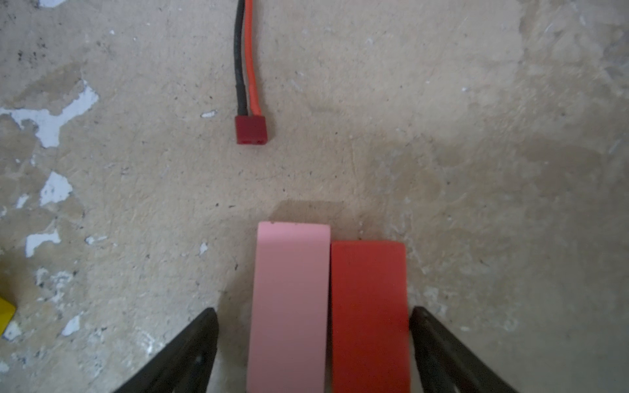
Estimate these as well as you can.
Input: In the picture, would the red bar at (370, 311) be moved right or left to get to the dark red plug?
Output: Left.
Input: If the camera-carrying gripper advances 0.06 m, do the fingertips stop short of the point even with the dark red plug?
Output: No.
Input: Quick check: is the pink bar at (291, 279) within 0.0098 m of the gripper's aim line?
Output: No.
Input: In the image, to move the pink bar at (291, 279) to the dark red plug, is the direction down or up?
Output: Up.
Input: What vertical direction in the picture is the red bar at (370, 311) from the dark red plug, up or down?
Output: Down.
